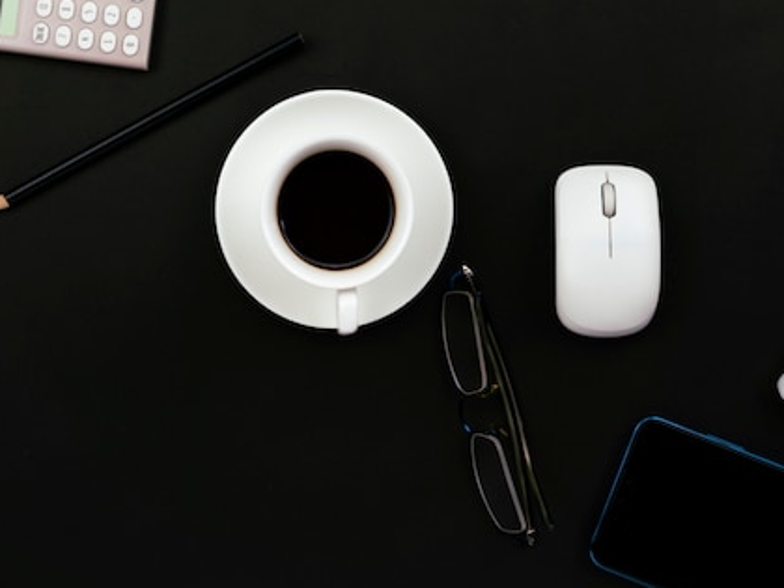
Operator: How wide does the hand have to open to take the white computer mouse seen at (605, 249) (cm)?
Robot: Looks like 5.1 cm.
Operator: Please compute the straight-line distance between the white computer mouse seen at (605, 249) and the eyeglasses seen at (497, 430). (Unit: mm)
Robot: I'd say 112 mm.
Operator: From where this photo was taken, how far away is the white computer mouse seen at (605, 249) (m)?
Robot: I'd say 0.681 m.
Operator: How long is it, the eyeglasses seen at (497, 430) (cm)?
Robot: 14.2 cm, roughly.
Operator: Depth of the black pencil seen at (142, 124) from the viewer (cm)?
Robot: Roughly 71.9 cm from the viewpoint.
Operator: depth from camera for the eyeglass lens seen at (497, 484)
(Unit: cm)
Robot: Looks like 71.7 cm.
